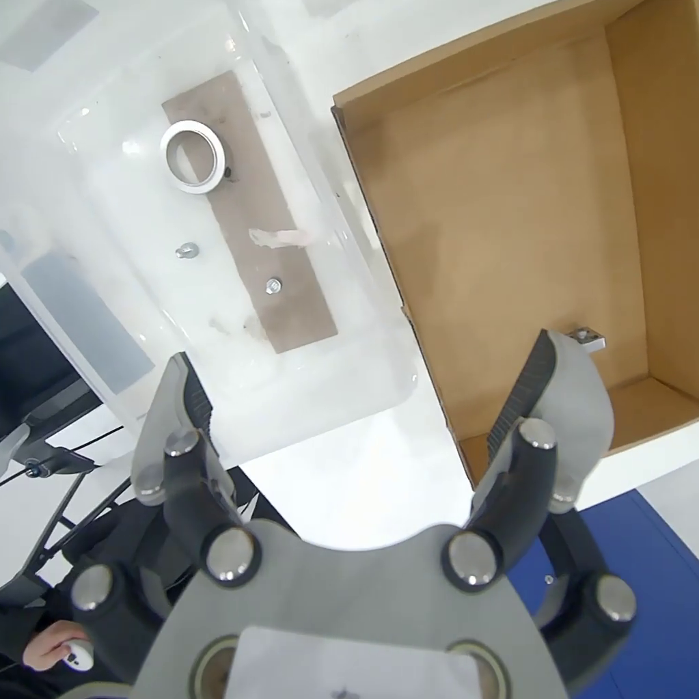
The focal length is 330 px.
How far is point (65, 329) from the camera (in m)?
0.197
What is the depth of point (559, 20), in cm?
17.3
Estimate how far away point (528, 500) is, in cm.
6.9
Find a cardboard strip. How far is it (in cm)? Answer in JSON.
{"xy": [296, 318], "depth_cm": 29.1}
